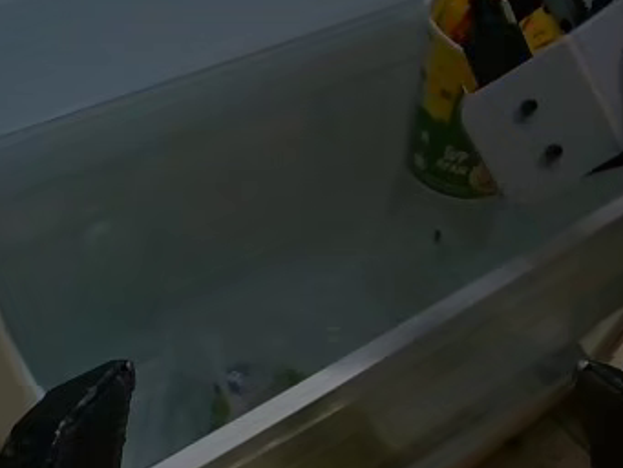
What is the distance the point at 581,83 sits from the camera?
0.274 m

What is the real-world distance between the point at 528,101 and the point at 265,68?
0.911 feet

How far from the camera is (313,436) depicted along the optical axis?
370mm

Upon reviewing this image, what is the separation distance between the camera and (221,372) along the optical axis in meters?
0.553

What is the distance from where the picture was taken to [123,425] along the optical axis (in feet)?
0.342

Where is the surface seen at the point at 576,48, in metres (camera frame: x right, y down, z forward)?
(0.096, -0.066, 0.273)

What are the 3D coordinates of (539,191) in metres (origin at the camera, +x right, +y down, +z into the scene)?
(0.087, -0.016, 0.284)

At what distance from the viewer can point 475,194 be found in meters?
0.447

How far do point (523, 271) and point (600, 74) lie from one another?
0.473ft

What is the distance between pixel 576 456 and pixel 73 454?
678 millimetres

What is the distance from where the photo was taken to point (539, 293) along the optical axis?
0.439 metres

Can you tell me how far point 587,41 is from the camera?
27.4 centimetres

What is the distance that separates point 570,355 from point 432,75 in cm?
31.2

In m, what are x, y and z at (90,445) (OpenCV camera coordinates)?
(-0.027, 0.026, 0.087)

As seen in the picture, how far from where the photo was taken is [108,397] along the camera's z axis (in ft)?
0.314

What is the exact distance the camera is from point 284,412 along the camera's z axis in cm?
32.9

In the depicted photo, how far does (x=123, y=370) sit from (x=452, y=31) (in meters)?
0.353

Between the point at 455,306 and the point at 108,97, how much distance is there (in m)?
0.252
